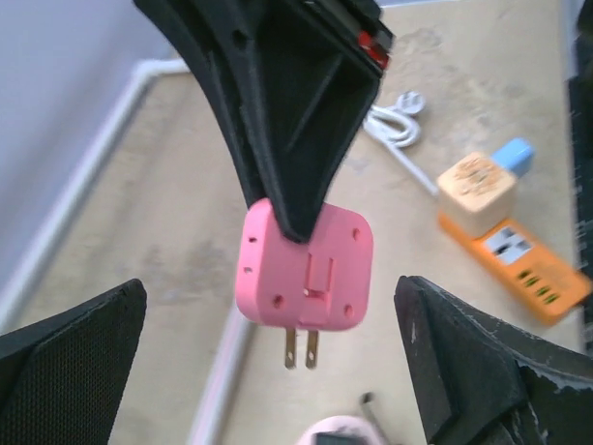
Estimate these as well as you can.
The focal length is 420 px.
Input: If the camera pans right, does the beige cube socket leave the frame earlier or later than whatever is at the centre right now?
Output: Later.
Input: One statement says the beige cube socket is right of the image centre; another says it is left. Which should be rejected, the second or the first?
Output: The second.
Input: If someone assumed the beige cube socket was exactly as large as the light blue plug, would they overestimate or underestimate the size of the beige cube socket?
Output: Underestimate.
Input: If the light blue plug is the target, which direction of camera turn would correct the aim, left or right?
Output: Right.
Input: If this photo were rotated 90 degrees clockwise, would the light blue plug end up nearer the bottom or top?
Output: Bottom.
